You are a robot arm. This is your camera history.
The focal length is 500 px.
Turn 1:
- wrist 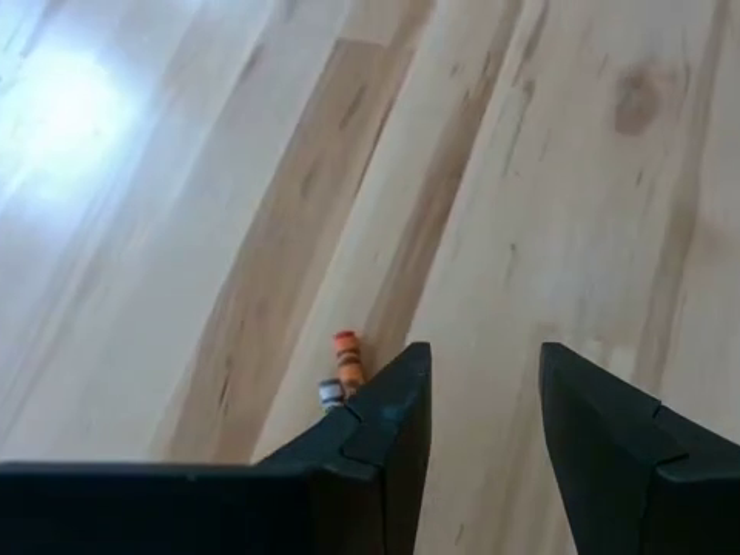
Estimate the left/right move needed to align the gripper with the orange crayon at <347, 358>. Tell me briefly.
Approximately 0.050 m left.
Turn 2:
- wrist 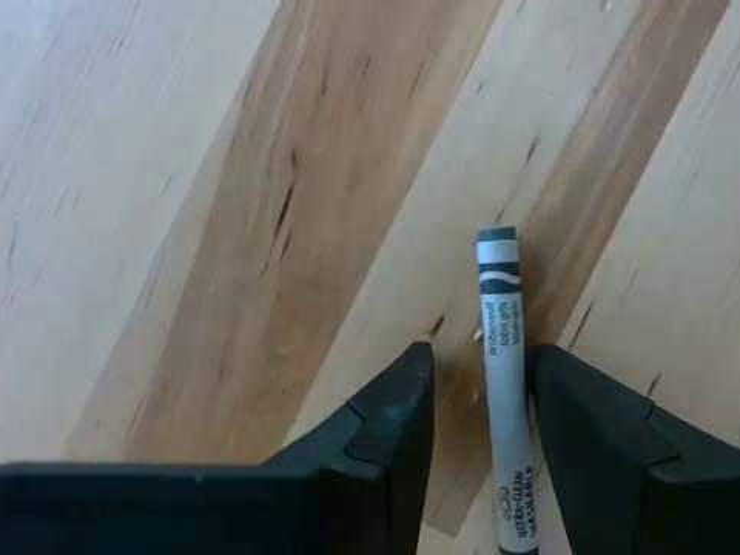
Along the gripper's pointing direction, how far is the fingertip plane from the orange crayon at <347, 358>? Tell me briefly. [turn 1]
Around 0.083 m to go.
